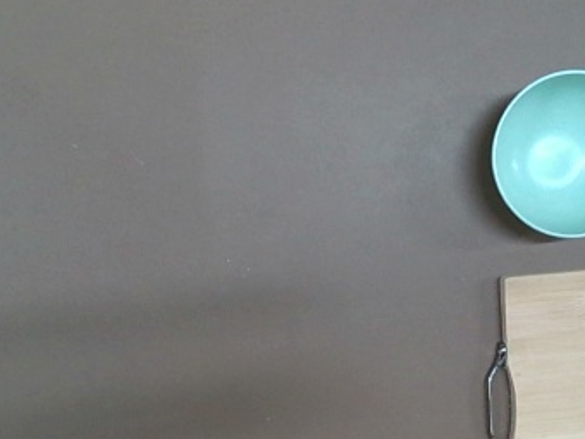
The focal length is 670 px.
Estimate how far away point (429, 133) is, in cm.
58.0
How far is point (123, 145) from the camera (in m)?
0.573
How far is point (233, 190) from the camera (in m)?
0.580
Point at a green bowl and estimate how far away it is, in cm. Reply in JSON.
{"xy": [573, 150], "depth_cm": 57.1}
